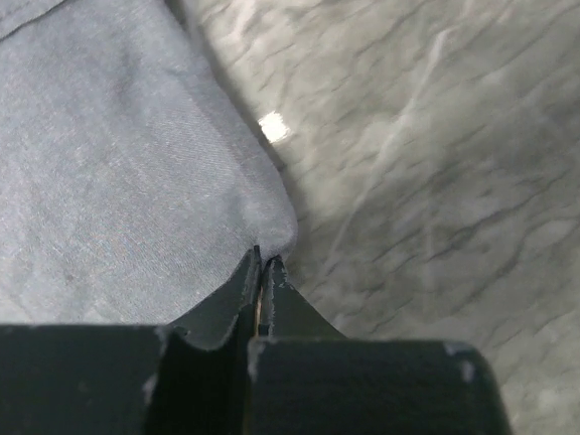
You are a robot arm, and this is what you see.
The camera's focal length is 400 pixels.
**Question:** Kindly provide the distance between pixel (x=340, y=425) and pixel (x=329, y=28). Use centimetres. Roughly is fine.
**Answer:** 13 cm

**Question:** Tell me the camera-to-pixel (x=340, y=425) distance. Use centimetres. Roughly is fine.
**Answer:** 3 cm

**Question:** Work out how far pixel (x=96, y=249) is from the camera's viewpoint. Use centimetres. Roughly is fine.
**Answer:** 16 cm

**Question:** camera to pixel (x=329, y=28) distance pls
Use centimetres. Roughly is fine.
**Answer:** 13 cm

